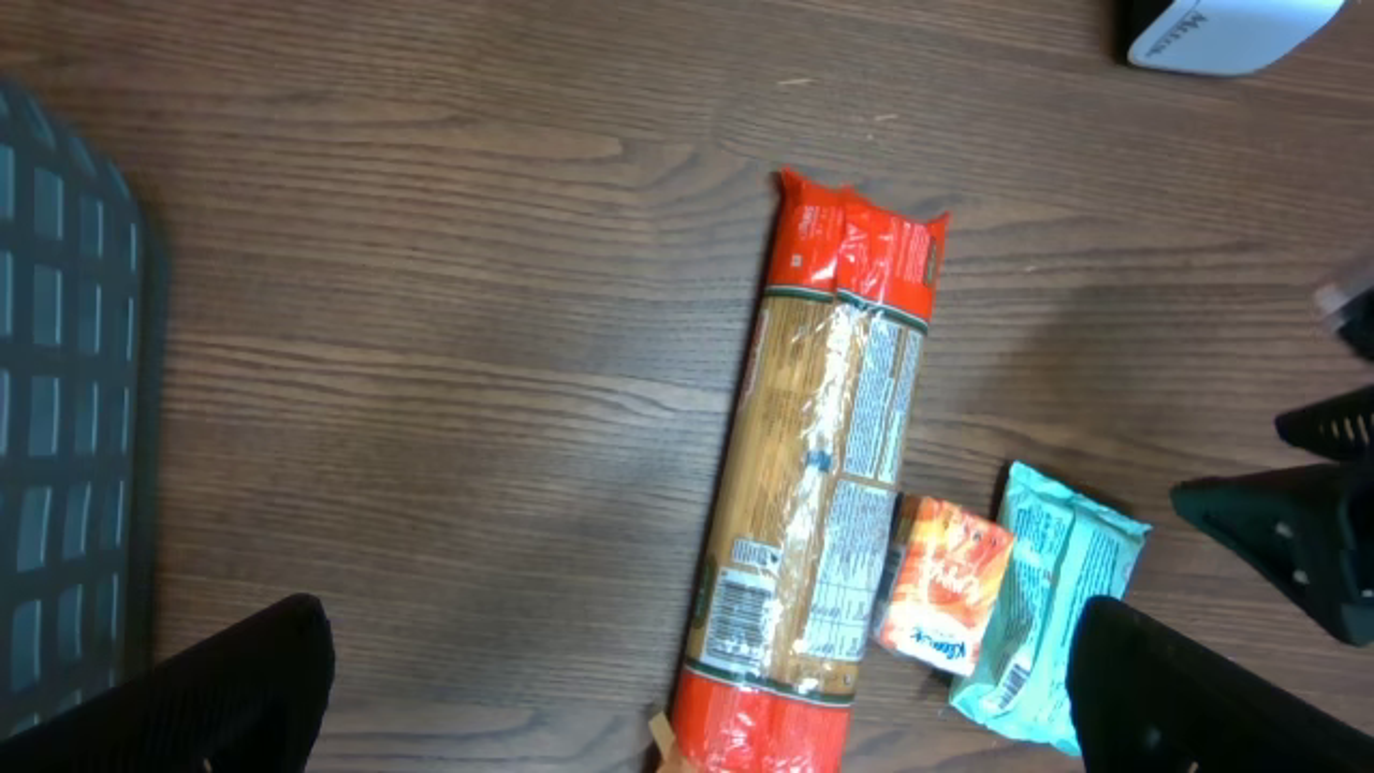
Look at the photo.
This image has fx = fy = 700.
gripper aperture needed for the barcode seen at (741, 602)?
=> About 0.026 m
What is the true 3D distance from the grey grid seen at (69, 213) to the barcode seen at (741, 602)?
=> About 0.304 m
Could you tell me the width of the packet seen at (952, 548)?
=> About 0.056 m
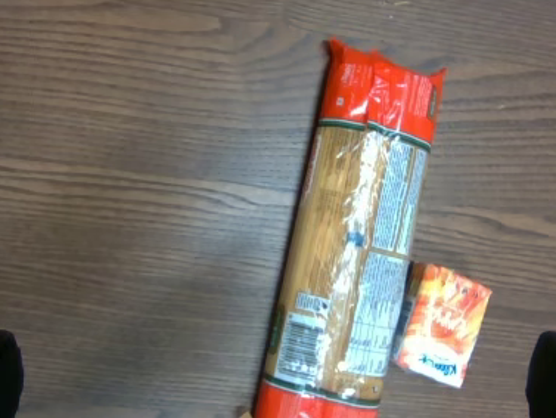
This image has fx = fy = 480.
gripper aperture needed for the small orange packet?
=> About 0.056 m
